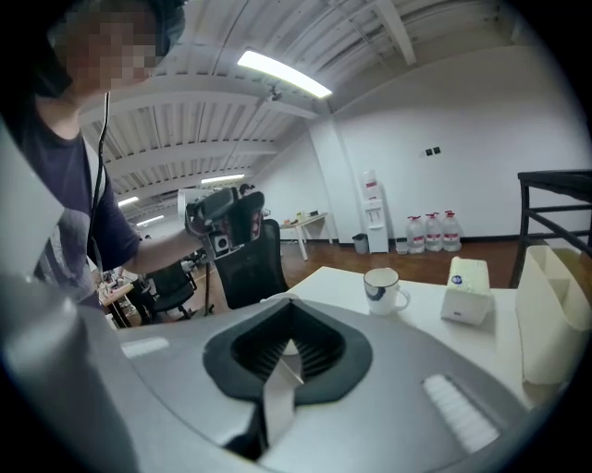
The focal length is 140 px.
depth to the surface at (x=210, y=224): 0.209 metres.
